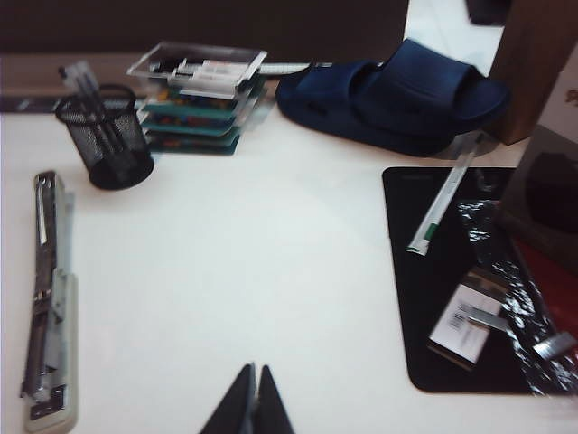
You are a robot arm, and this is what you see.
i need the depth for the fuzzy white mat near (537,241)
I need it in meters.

This photo doesn't show any fuzzy white mat.

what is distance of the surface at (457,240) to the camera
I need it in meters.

0.43 m

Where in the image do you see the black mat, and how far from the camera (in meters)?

(411,271), 0.41 m

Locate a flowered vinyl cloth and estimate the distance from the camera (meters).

I don't see any flowered vinyl cloth in this image.

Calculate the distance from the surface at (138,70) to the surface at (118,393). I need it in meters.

0.42 m

